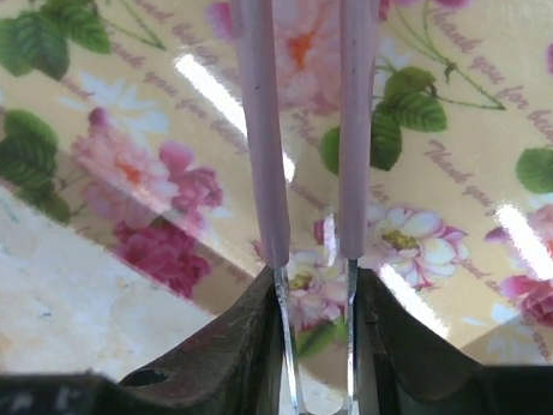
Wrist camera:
What's the z-distance of the spot at column 373, row 167 from the camera, in cm?
13.7 centimetres
What's the z-distance of the spot at column 485, row 307 from the camera, in cm?
16.0 centimetres
What's the z-distance of the spot at column 538, row 24 from the camera, in cm?
10.6 centimetres
What's the z-distance of the spot at column 536, row 220 from the camera, in cm?
13.6 centimetres
